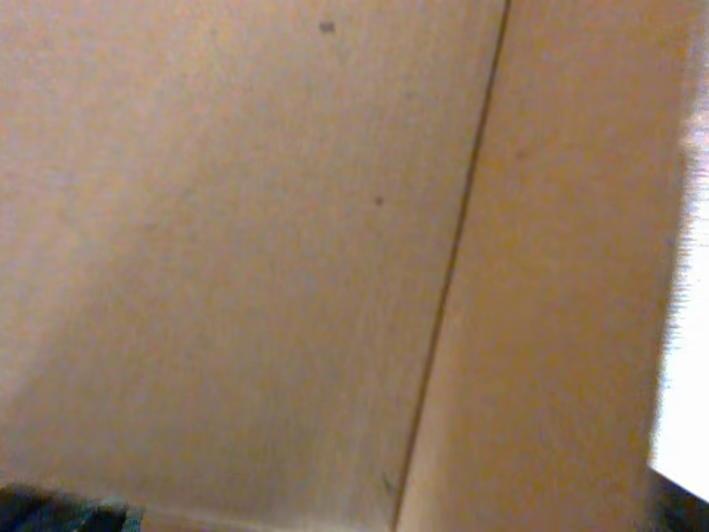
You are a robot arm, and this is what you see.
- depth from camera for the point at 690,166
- 141 mm
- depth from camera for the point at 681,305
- 162 mm
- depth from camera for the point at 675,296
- 160 mm
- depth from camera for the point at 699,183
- 143 mm
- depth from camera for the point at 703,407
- 183 mm
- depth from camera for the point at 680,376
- 176 mm
